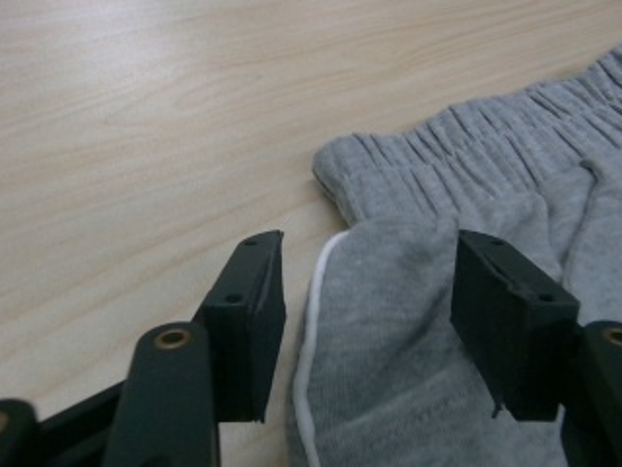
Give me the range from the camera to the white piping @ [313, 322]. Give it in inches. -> 3.9 inches
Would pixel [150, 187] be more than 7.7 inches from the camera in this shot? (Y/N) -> N
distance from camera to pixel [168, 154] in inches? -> 6.1 inches
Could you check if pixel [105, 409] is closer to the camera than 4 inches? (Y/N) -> Y
